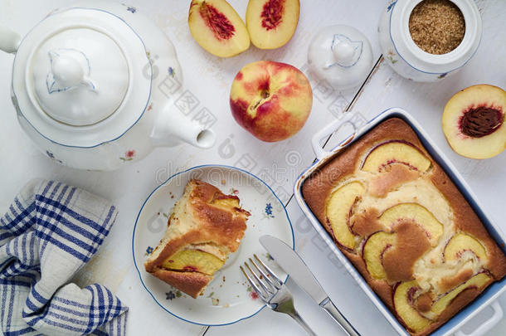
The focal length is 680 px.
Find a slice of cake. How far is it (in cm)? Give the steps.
Location: (198, 238)
Edge pixels: (171, 284), (224, 194)
Size in pixels = √((224 − 171)² + (284 − 194)²) = 104 px
Actual size ≈ 10.4 cm
Depth = focal length × actual size / size in pixels = 680 × 10.4 / 104 = 68.0 cm
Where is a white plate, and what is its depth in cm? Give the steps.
Location: (228, 278)
Edge pixels: (185, 319), (241, 170)
Size in pixels = √((241 − 185)² + (319 − 170)²) = 159 px
Actual size ≈ 16.7 cm
Depth = focal length × actual size / size in pixels = 680 × 16.7 / 159 = 71.4 cm
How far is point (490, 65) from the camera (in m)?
0.71
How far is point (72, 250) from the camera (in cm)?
68.5
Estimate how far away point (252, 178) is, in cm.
70.1
